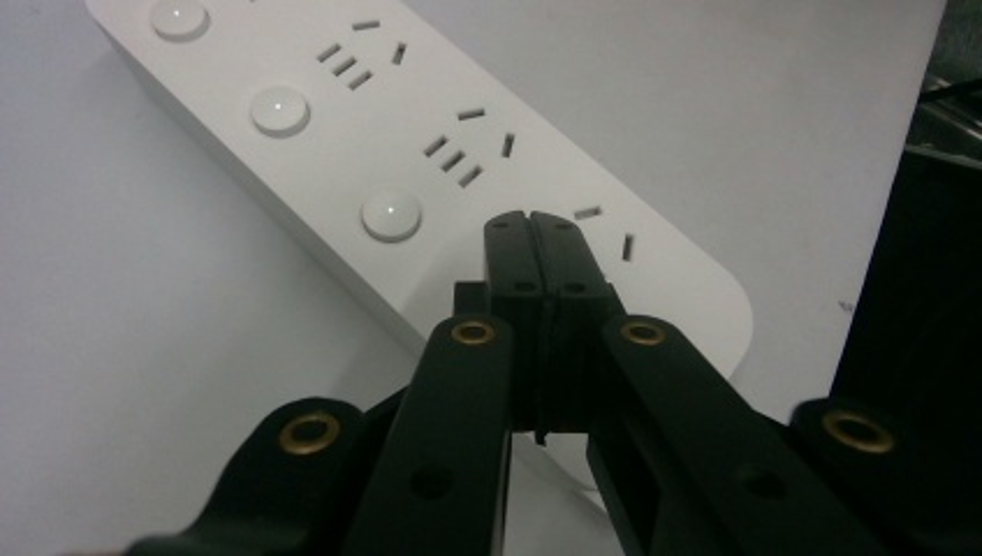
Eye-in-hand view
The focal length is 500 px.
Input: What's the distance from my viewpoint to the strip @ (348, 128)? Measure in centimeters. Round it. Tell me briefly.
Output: From the viewpoint of this photo, the strip @ (348, 128) is 14 centimeters away.
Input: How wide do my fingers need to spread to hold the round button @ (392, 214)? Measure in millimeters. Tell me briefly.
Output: The round button @ (392, 214) is roughly 14 millimeters across.
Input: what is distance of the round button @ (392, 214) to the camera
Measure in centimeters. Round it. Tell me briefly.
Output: The round button @ (392, 214) has a depth from the camera of 13 centimeters.
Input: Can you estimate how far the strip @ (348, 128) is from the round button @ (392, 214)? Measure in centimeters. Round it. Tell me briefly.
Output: The vector from the round button @ (392, 214) to the strip @ (348, 128) has a length of 3 centimeters.
